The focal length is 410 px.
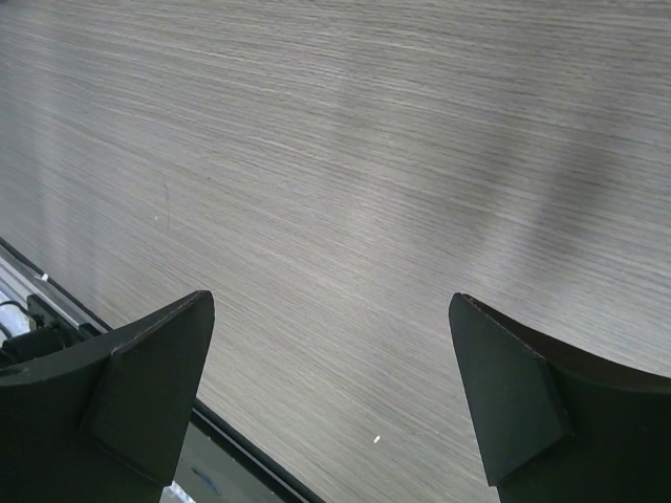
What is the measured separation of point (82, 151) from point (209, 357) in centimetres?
26.9

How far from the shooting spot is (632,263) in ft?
0.64

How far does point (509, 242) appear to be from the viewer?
0.23 m

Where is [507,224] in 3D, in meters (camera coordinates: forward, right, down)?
(0.223, 0.093, -0.014)

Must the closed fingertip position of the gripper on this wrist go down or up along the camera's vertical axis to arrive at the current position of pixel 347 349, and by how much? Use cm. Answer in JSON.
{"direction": "down", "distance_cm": 5.5}

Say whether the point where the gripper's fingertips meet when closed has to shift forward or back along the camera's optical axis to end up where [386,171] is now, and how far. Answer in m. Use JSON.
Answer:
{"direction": "forward", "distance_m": 0.106}

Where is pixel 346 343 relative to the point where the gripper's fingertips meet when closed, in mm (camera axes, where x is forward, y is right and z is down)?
(153, 10, 50)

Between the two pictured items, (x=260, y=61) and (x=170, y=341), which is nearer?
(x=170, y=341)

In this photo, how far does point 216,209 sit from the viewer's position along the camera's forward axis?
1.144ft

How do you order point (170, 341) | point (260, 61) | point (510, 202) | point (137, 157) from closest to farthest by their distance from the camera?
point (170, 341) < point (510, 202) < point (260, 61) < point (137, 157)

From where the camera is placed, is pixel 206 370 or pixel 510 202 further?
pixel 206 370

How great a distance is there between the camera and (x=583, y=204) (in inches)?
7.95

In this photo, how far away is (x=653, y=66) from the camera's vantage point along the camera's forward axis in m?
0.18

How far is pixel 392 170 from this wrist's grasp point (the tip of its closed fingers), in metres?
0.13

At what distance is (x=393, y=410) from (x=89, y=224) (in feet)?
1.32

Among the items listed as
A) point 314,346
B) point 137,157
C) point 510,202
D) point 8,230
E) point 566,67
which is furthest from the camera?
point 8,230

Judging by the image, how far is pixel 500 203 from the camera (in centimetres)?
22.3

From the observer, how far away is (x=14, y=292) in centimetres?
65.2

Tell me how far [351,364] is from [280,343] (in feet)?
0.23

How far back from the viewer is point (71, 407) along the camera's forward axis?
0.232ft

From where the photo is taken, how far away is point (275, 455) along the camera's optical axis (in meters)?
0.38

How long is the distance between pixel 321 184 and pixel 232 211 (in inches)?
3.70

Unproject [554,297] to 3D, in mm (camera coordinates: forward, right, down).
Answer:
(219, 116, 25)

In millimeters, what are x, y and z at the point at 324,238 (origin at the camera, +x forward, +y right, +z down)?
(293, -9, -9)

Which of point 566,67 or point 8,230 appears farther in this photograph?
point 8,230

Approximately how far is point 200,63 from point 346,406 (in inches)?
11.48

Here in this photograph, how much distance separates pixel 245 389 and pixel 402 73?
299 millimetres
